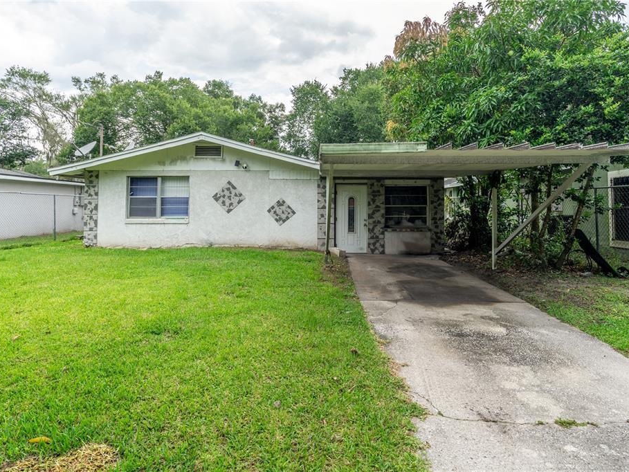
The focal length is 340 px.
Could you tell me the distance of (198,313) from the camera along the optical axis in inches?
164

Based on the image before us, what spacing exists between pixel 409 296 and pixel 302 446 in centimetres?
379

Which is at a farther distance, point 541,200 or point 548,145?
point 541,200

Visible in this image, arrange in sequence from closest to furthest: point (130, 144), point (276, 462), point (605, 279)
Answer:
point (276, 462)
point (605, 279)
point (130, 144)

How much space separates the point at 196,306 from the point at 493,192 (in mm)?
6485

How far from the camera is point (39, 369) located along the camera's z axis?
2.87 m

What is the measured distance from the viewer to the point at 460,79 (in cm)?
830

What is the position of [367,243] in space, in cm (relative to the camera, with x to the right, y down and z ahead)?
(162, 23, 1030)

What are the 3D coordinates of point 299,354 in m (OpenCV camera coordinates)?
(-0.13, 1.10, 3.14)

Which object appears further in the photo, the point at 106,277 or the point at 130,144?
the point at 130,144

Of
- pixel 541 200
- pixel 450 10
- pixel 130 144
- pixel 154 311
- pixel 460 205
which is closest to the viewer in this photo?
pixel 154 311

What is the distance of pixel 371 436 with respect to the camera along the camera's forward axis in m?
2.06

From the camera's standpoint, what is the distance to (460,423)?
7.25 ft

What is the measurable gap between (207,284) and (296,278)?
153 cm

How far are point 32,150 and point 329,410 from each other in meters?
38.2

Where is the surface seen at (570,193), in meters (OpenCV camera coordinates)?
(4.99, -0.83, 6.42)

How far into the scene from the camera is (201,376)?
2738mm

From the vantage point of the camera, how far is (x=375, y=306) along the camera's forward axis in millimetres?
4821

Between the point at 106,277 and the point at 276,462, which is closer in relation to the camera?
the point at 276,462

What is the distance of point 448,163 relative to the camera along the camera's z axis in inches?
217

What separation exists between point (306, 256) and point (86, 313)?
4.93 metres

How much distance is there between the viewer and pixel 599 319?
4.12m

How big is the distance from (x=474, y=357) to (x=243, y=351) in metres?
2.19
